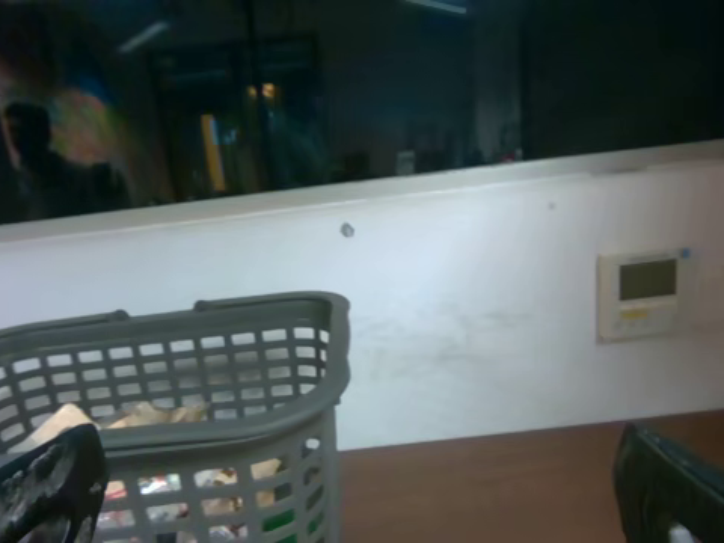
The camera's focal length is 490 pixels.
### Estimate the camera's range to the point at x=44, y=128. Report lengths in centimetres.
68.9 centimetres

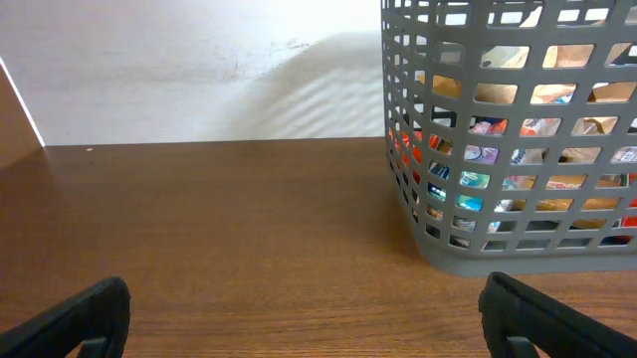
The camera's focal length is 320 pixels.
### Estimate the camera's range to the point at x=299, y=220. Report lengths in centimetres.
40.7 centimetres

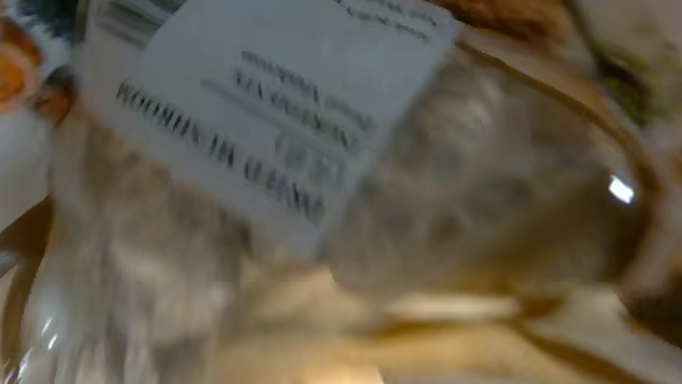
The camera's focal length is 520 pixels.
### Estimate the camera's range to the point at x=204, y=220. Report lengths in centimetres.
6.5 centimetres

